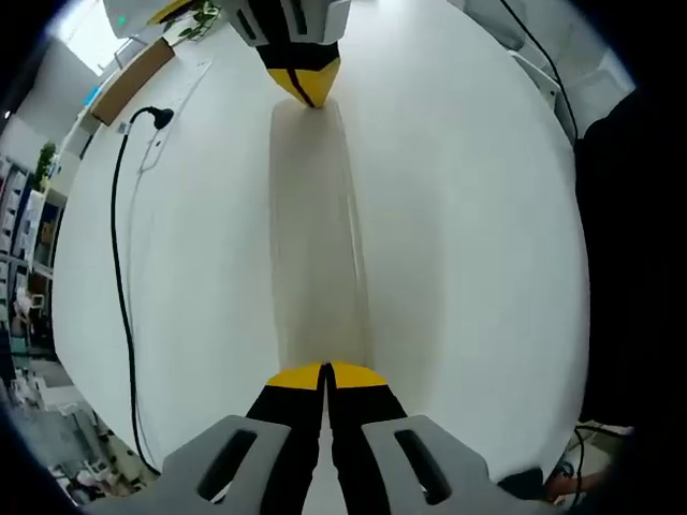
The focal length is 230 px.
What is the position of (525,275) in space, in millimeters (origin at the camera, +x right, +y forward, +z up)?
(155, 137, -13)

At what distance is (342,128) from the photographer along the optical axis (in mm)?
177

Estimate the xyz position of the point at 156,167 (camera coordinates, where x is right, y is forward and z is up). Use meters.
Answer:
(-0.232, 0.206, 0.118)

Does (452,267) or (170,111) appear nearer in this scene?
(452,267)

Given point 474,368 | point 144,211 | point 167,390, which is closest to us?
point 474,368

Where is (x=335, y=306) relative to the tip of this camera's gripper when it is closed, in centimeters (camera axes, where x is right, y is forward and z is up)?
(0.2, 2.5, 1.9)

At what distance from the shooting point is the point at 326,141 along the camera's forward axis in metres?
0.172

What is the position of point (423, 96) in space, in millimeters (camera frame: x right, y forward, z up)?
(90, 177, 169)

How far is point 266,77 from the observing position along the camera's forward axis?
0.209 m

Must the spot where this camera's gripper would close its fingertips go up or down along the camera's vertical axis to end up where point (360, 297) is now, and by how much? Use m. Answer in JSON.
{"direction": "up", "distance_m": 0.025}

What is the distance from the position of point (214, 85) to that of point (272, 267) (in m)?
0.304

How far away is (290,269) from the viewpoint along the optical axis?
158 millimetres

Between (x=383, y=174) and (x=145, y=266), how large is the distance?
0.254m

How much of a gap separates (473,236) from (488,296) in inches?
1.84

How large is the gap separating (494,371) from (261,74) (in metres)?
0.407

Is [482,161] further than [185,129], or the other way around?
[185,129]

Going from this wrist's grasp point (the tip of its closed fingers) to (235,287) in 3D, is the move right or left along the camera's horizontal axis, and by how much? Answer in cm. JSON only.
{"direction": "left", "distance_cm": 7.5}

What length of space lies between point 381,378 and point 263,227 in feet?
0.443

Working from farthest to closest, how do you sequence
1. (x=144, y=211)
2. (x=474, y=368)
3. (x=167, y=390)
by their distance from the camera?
1. (x=144, y=211)
2. (x=167, y=390)
3. (x=474, y=368)

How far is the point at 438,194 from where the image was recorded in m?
0.157

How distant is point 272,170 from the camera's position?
176 mm

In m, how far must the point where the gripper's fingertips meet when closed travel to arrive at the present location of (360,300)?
0.038

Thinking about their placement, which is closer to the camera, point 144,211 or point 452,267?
point 452,267

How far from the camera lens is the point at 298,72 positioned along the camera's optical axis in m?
0.110

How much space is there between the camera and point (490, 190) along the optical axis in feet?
0.500

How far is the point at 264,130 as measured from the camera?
0.188 metres

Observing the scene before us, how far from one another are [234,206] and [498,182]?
0.231m
